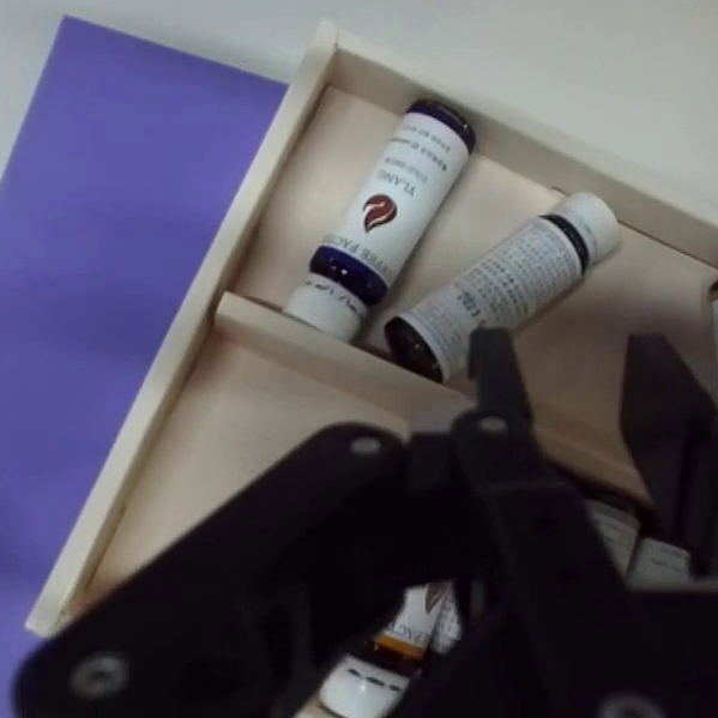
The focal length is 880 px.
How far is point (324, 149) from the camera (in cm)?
27.6
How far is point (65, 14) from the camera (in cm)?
27.0
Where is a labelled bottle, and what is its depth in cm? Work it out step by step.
Position in the image: (361, 254)
Endpoints: (317, 327), (451, 108)
Size in pixels = √((451 - 317)² + (327 - 108)²) = 257 px
Physical size ≈ 7.8 cm
Depth = focal length × physical size / size in pixels = 880 × 7.8 / 257 = 26.7 cm
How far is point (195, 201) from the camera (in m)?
0.27
